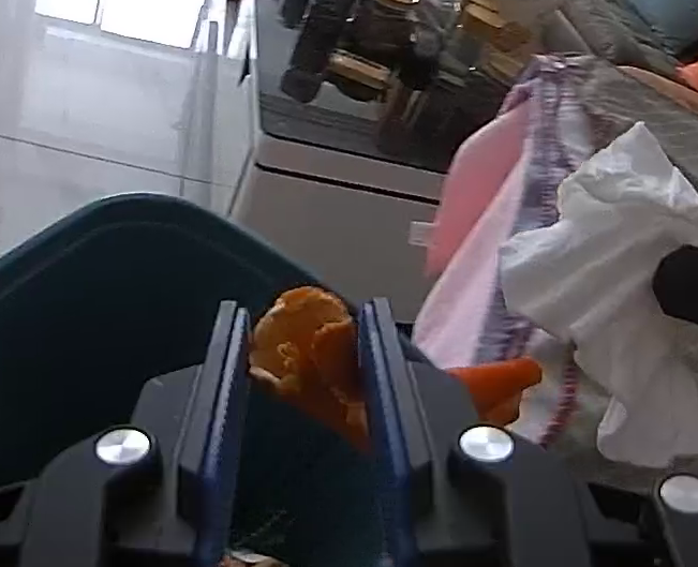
<question>Which has the larger distance to the camera, the spot at pixel column 263, row 120 or the spot at pixel column 65, row 412?</question>
<answer>The spot at pixel column 263, row 120 is the more distant one.</answer>
<question>does the spot at pixel column 311, row 342 sit further than 30 centimeters away from the lens
Return a boolean.</question>
<answer>false</answer>
<question>the depth at the spot at pixel column 384, row 99?</question>
<answer>That's 105.6 centimeters.</answer>
<question>The spot at pixel column 495, row 17 closer than the spot at pixel column 193, row 51? Return a boolean.</question>
<answer>true</answer>
